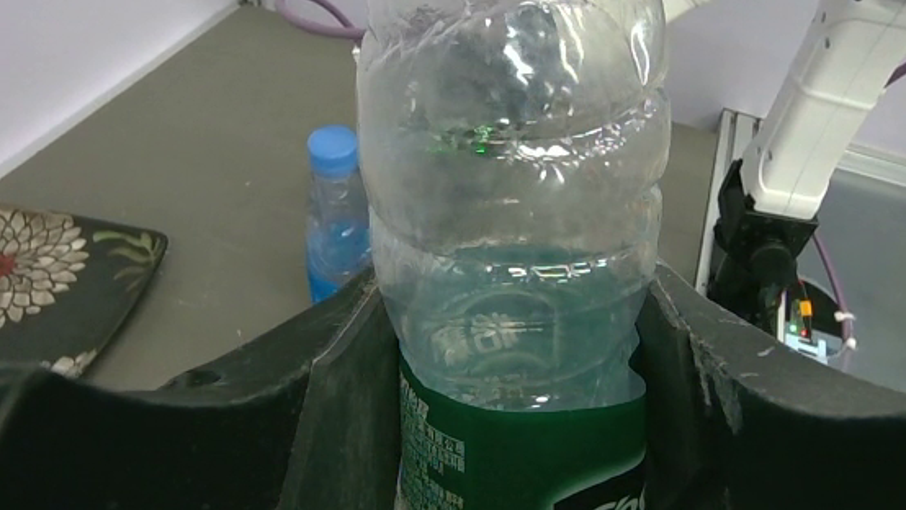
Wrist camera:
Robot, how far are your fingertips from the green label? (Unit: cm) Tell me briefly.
Distance from the fingertips to the green label: 5.7 cm.
